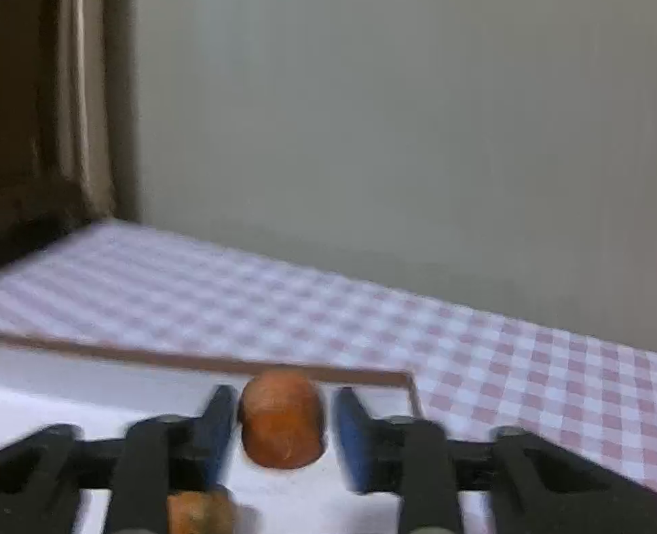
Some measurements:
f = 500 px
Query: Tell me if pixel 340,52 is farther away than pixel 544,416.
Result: yes
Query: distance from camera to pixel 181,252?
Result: about 52.6 centimetres
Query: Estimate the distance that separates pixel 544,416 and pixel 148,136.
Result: about 54.8 centimetres
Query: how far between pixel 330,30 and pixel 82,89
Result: about 32.5 centimetres
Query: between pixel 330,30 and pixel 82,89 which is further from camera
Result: pixel 82,89
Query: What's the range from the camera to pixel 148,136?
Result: about 60.4 centimetres
